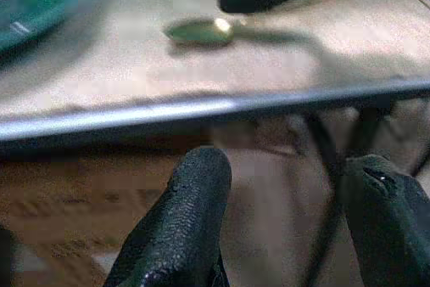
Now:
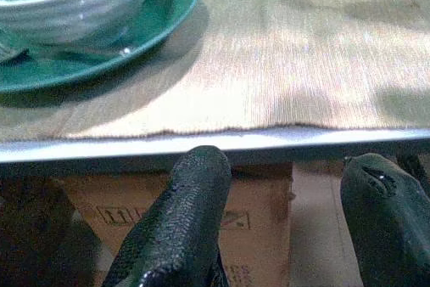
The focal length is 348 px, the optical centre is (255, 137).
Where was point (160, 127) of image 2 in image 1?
[67, 105]
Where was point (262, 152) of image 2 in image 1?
[173, 122]
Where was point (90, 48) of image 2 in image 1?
out of view
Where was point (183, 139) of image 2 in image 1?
[94, 115]
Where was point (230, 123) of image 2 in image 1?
[139, 97]
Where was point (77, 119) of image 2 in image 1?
out of view
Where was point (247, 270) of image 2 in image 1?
hidden
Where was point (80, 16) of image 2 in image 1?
out of view
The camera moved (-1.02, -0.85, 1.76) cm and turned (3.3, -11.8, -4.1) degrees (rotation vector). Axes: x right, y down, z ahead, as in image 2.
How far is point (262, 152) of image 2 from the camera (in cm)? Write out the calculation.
Same point in image 1: (173, 122)
Lens distortion: small
Corrected for the turn = (173, 122) rotated by (-3.3, 11.8, 4.1) degrees = (247, 139)
Parallax in x = 247 - 262 = -15 px
Pixels from centre = 247 - 255 = -8 px
Depth = (focal length * move right - pixels from centre * move ahead) / parallax = (348 * (-1.02) - (-8) * 1.76) / (-15) = (-354.96 - (-14.08)) / (-15) = -340.88 / (-15) = 22.7 cm
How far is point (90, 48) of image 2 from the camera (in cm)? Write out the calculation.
Same point in image 1: out of view, so can't triangulate
Depth ~ 28.1 cm
